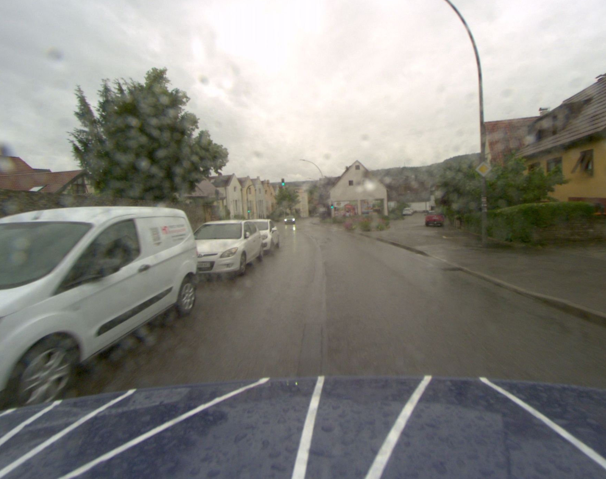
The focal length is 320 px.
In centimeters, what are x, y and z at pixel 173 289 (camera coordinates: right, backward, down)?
(-187, -480, 71)

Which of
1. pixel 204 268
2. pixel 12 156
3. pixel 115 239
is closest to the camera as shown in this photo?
pixel 115 239

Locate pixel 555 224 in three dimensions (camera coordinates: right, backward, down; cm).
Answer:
(826, -979, -49)

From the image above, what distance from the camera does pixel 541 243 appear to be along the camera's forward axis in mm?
9716

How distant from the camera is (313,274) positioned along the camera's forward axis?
8997 millimetres

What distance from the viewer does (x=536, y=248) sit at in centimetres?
982

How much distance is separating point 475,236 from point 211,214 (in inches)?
573

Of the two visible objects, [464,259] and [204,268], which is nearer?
[204,268]

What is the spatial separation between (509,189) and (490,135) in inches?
725

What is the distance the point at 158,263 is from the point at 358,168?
153 ft

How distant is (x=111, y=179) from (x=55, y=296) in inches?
474

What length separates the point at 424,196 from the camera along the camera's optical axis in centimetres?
7643

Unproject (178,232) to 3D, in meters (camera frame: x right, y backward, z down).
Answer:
(-2.00, -5.29, -0.13)

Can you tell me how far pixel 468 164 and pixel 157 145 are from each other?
1768 centimetres

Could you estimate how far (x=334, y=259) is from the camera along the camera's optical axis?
453 inches

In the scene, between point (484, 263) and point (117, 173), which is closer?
point (484, 263)

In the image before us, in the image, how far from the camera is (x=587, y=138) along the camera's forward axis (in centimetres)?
1144

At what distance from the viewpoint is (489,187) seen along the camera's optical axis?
1288 centimetres

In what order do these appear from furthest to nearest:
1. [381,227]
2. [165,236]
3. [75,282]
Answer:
[381,227] → [165,236] → [75,282]

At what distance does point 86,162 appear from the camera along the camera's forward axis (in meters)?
13.5

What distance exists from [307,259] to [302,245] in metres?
5.76

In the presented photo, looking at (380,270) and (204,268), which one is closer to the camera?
(204,268)

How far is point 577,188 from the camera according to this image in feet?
43.8
